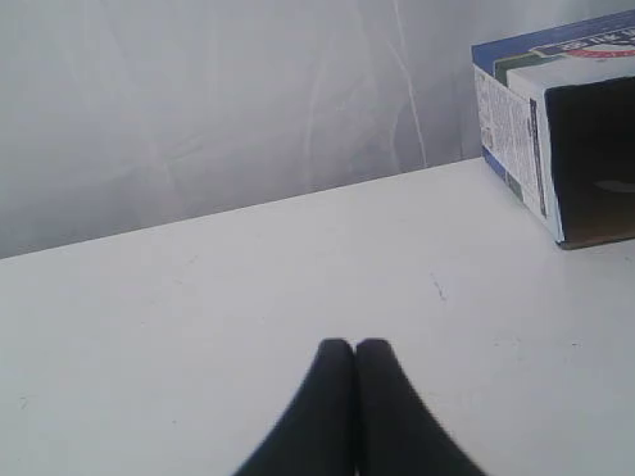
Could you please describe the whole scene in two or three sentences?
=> A mostly bare white surface fills much of the view, with a pale, slightly wrinkled backdrop behind it. At the upper right, partly cut off by the edge of the photo, is an open box with a dark interior and blue and white printing on its outside. A dark, pointed shape, probably part of the gripper, rises from the bottom edge.
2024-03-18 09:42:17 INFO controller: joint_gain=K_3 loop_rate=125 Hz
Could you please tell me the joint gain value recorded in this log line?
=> The joint gain is K_3.
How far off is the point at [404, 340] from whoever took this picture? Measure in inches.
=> Close to 18.0 inches.
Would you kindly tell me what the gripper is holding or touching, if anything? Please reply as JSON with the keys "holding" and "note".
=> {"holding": null, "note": "No object can be seen held by the dark gripper shape at the bottom of the view."}
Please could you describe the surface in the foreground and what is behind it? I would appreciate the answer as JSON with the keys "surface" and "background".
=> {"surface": "plain white, flat, with a few small marks", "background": "pale grey, slightly wrinkled sheet or wall"}
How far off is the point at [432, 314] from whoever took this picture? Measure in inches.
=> Estimated at 18.9 inches.
